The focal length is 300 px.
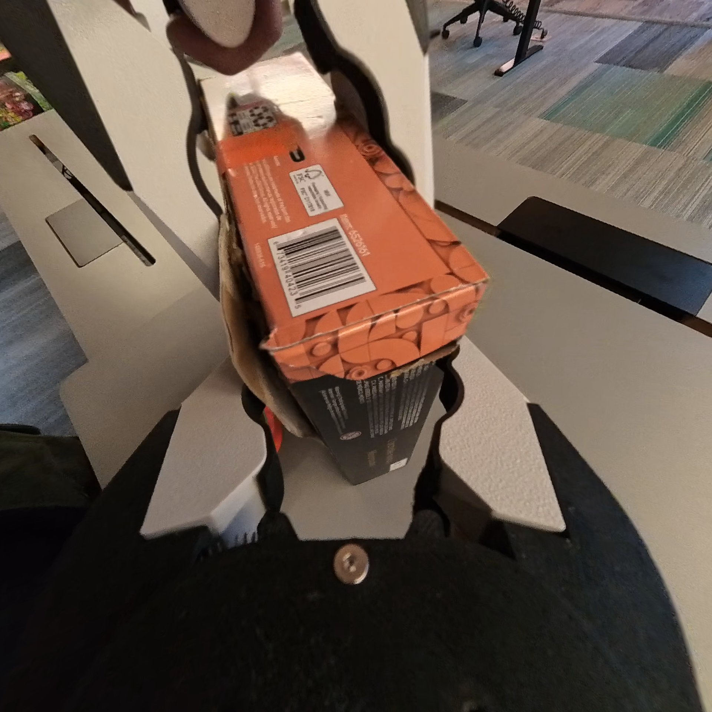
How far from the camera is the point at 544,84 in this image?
217.6 cm

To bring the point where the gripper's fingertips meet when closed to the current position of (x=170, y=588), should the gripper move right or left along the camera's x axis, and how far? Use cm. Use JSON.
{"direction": "left", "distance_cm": 2.8}

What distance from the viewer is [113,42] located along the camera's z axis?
76 mm

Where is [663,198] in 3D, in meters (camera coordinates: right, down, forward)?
(1.527, -0.784, 1.483)

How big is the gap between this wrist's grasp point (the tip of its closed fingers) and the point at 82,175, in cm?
103.6

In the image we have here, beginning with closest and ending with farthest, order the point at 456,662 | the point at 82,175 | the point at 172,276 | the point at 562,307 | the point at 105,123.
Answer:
the point at 456,662 < the point at 105,123 < the point at 562,307 < the point at 172,276 < the point at 82,175

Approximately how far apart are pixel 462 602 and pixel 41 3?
0.493ft

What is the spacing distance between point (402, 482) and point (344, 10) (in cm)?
31.0

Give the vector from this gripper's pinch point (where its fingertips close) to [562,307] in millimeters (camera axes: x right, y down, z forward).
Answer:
(257, -46, 216)

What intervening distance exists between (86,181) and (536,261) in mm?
1035

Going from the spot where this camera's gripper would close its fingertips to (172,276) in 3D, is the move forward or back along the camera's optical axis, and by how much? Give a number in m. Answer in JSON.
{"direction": "forward", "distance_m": 0.384}

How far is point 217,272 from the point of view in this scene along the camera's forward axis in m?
0.113

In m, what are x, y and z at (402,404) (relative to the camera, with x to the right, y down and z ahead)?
(0.021, 0.022, 0.136)

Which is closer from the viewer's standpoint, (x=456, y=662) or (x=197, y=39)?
(x=456, y=662)

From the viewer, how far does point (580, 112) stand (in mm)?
1943

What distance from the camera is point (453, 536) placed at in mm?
73

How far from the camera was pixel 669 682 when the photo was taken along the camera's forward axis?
0.041 metres

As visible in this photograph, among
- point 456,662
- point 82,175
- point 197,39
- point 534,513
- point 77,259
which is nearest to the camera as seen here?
point 456,662

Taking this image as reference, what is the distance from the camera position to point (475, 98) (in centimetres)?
219.3

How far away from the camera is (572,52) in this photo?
2.374 meters

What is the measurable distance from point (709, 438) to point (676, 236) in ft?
0.935

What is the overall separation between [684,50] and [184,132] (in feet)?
12.749

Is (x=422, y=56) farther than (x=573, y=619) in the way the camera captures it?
Yes

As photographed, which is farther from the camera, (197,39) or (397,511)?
(397,511)

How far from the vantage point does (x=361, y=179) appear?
0.335ft

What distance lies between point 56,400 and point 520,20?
401.5 cm

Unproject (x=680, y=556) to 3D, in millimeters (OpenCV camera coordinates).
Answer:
(264, 163, 243)
